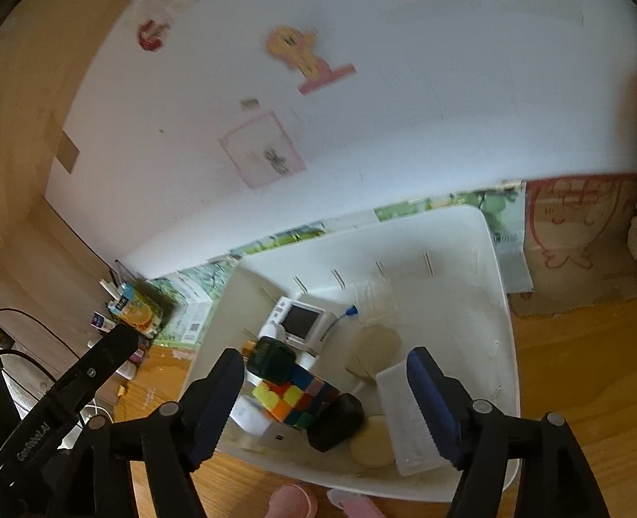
Q: Tell me the distance between the translucent white box seen at <410, 424> and the beige wooden block seen at <374, 350>.
A: 0.097 m.
Q: Judging from the image, how far is the spot at <218, 119> from the spot at <261, 488>?
A: 0.390 m.
Q: So how far away from us is the beige wooden block seen at <374, 350> in this picture?
A: 0.256 m.
Q: What is the depth value of the translucent white box seen at <410, 424>?
A: 0.164 m.
Q: Estimate the distance from the camera to the spot at <394, 338>.
A: 0.260 m.
Q: For this photo, is the spot at <473, 281> or the spot at <218, 119> closer to the camera?
A: The spot at <218, 119>.
